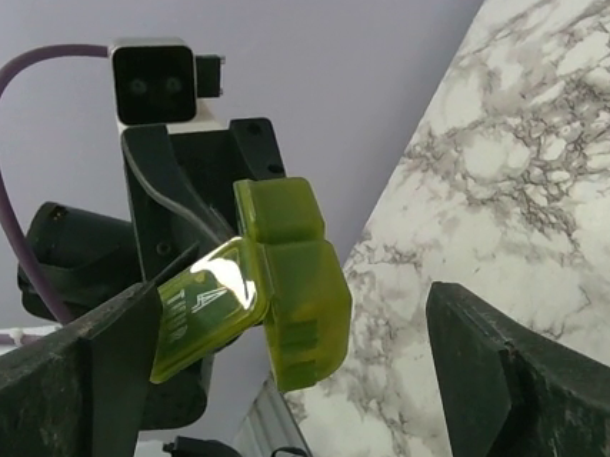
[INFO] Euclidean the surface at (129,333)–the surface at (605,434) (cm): 10
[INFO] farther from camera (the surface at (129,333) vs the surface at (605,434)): surface at (129,333)
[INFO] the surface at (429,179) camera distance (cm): 63
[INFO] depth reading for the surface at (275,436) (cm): 68
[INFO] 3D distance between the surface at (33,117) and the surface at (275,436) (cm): 47
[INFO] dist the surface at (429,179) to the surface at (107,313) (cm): 55
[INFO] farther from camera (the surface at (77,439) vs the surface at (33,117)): surface at (33,117)
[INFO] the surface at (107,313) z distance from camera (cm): 12
